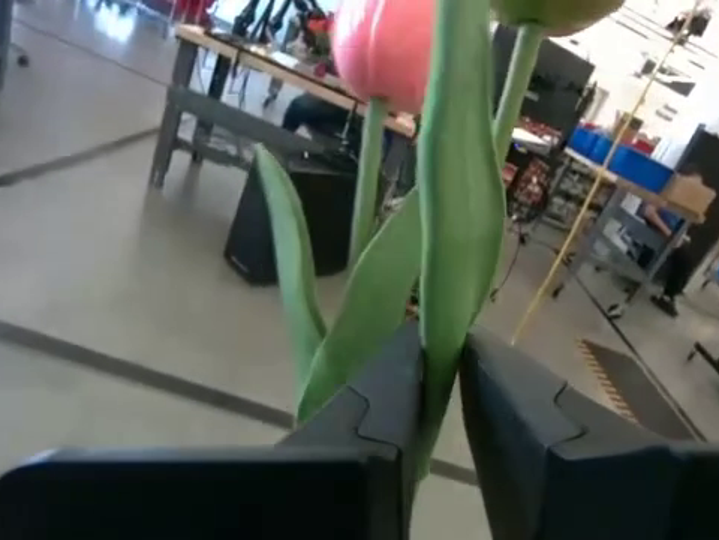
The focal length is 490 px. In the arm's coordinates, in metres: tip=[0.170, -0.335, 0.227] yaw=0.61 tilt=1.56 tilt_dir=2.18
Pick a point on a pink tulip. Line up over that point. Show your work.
Pink tulip: at (454, 225)
Going straight down, the gripper lands at: (450, 347)
Gap right in the image ≈ -0.013 m
Gap up in the image ≈ -0.006 m (measured parallel to the ground, though from here the point appears above the landing spot)
Image right, in the arm's axes = (cos(yaw), sin(yaw)) = (cos(0.61), sin(0.61)) = (0.820, 0.573)
Image up, in the arm's axes = (-sin(yaw), cos(yaw)) = (-0.573, 0.820)
Move = gap right × image right + gap up × image up = -0.013 × (0.820, 0.573) + (-0.006) × (-0.573, 0.820) = (-0.007, -0.012) m
Goal = tip + move = (0.170, -0.335) + (-0.007, -0.012) = (0.163, -0.347) m
Distance to move = √((-0.007)² + (-0.012)²) = 0.014 m
Lined up before the move (within 0.02 m)? 0.014 < 0.02, so yes
